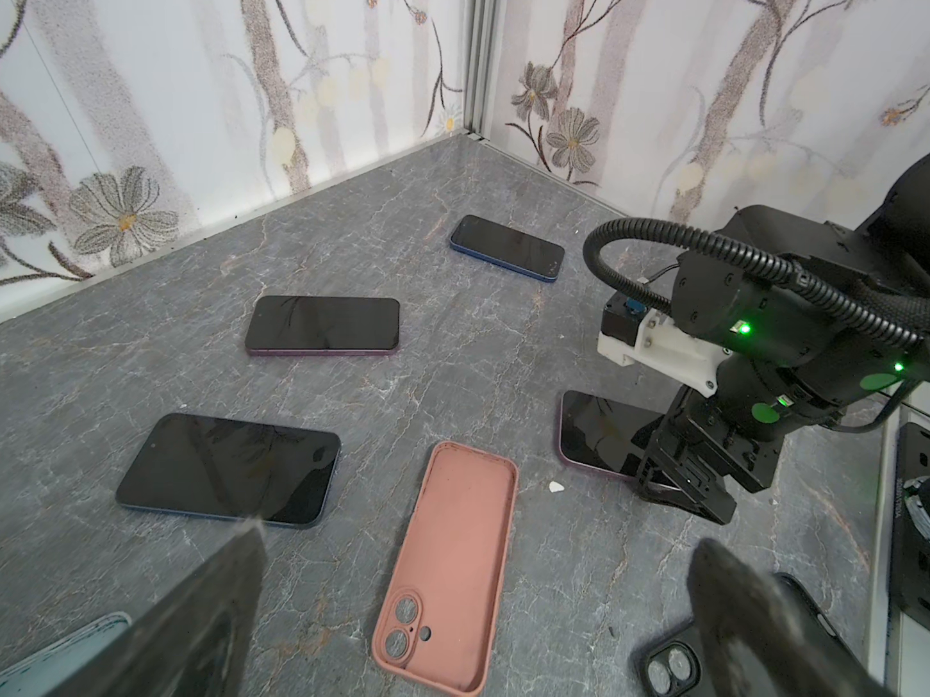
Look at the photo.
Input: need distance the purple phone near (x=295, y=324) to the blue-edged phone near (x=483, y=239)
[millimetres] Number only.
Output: 255
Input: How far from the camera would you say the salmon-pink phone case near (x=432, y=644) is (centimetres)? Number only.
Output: 27.7
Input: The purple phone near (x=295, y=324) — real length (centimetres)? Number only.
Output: 14.6
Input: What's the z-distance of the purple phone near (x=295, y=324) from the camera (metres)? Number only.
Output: 0.433
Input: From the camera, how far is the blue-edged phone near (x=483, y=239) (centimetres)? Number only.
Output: 56.7
